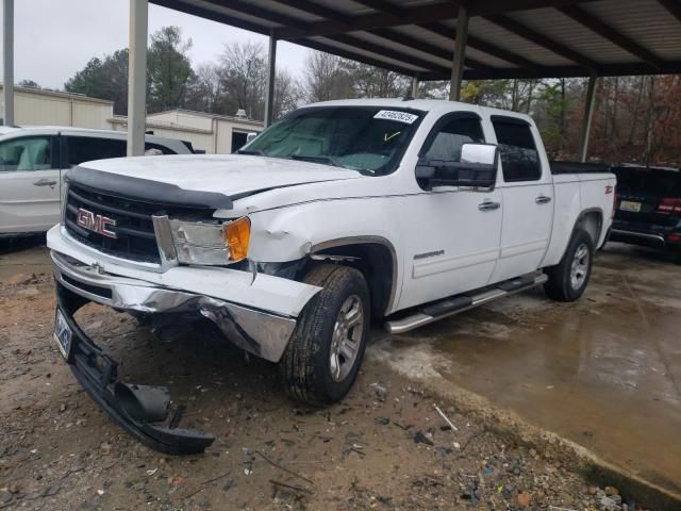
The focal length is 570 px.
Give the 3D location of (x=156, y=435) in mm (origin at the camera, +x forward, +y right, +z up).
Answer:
(2584, -839, -824)

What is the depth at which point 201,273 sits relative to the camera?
8.97ft

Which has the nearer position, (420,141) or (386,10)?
(420,141)

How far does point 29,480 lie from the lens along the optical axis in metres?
2.61

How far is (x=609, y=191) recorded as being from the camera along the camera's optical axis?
655cm

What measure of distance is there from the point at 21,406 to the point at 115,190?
1.42 m

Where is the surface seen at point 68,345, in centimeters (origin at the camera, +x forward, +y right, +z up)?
(296, -142, -47)

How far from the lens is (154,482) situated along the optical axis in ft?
8.65

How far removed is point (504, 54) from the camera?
1231 cm

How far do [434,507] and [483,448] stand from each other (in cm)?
63

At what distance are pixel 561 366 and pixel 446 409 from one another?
4.47 ft

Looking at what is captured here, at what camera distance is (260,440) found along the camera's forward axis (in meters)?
3.03

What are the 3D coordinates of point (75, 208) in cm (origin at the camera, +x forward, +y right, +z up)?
(336, -158, 28)

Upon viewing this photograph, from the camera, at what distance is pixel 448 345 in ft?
15.1

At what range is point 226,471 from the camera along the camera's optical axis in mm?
2756

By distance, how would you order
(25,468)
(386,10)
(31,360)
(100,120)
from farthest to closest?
(100,120)
(386,10)
(31,360)
(25,468)

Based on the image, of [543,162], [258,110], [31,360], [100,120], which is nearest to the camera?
[31,360]

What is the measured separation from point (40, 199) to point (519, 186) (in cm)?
589

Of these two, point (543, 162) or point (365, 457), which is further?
point (543, 162)

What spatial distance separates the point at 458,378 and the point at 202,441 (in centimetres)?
195

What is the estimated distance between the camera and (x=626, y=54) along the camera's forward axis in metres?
11.7

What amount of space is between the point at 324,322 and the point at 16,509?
1607mm

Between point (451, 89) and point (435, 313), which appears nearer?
point (435, 313)
